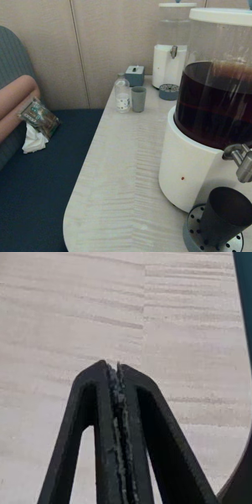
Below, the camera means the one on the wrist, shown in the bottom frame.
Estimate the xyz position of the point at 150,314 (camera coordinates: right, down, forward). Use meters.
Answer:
(0.014, -0.042, 0.364)

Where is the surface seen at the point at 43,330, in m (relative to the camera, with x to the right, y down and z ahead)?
(-0.055, -0.031, 0.345)

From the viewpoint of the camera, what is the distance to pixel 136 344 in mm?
343

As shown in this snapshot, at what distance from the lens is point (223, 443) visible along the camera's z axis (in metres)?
0.296

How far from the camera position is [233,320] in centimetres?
36.6

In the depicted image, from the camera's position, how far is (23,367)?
0.321 meters

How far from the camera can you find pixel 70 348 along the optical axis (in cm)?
33.6

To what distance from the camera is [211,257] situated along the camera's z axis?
416mm

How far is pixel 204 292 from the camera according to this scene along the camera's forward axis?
1.266 ft

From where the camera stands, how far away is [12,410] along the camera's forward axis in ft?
0.972

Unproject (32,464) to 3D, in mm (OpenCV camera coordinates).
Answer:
(-49, 44, 272)

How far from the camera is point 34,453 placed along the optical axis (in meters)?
0.277
